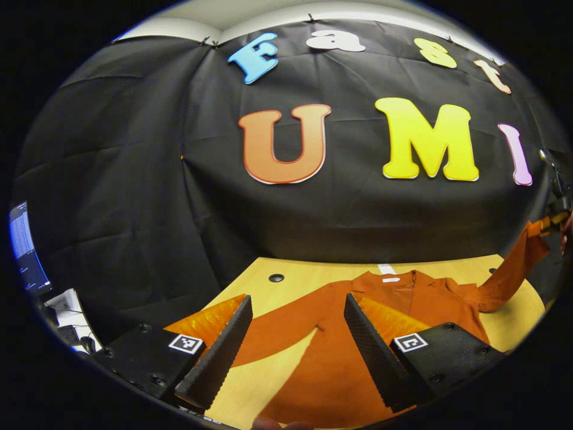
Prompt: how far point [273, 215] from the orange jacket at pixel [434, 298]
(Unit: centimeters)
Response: 24.8

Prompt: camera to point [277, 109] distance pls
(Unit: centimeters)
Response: 23.6

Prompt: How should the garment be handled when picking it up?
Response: Pinch a layer of the fabric gently and lift it slowly so it doesn't snag or bunch up.

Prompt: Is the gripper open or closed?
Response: It is open.

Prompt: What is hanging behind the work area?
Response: A black cloth backdrop with large colorful letters on it hangs behind the work area.

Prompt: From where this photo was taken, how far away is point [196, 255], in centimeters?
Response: 30.7

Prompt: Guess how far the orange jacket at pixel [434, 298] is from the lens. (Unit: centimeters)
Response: 14.7

